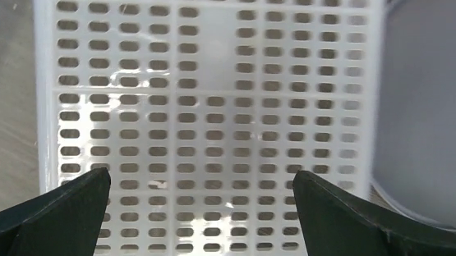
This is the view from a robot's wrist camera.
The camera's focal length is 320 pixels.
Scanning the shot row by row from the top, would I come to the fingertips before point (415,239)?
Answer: Yes
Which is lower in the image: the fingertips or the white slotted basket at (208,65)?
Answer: The fingertips
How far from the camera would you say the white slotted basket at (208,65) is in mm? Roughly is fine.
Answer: 179 mm
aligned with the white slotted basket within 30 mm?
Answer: Yes
